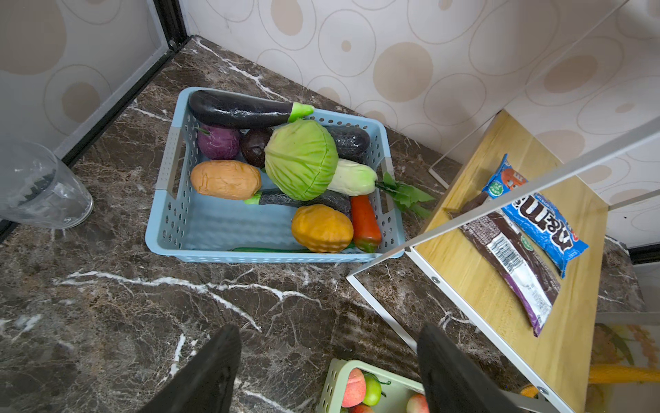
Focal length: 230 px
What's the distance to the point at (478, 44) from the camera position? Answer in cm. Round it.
Approx. 36 cm.
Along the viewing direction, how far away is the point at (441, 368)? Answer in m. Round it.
Approx. 0.08 m.
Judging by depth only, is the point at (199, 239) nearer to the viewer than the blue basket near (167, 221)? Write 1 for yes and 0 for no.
0
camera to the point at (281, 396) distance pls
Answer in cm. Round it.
Approx. 28 cm.
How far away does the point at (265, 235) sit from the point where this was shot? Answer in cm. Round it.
Approx. 34 cm.
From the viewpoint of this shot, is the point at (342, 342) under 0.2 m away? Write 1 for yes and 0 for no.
0
